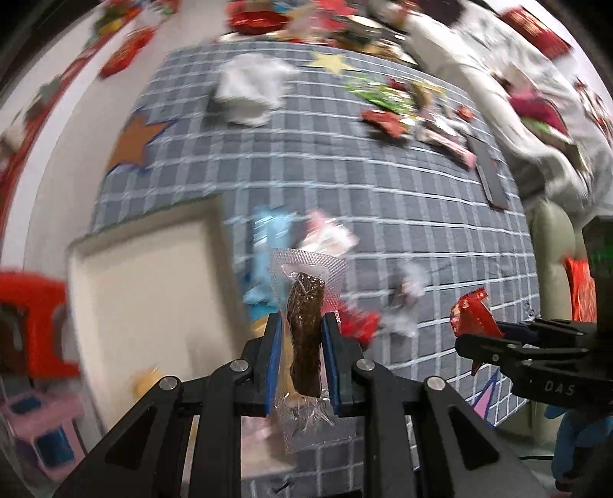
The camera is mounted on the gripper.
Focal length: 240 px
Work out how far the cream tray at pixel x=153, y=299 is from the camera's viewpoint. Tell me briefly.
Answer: 215 mm, roughly.
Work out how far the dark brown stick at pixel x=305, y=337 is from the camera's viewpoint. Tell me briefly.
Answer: 115 mm, roughly.
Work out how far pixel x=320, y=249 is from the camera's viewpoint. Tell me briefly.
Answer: 238 mm, roughly.
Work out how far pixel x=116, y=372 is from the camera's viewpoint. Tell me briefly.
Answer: 187 mm, roughly.
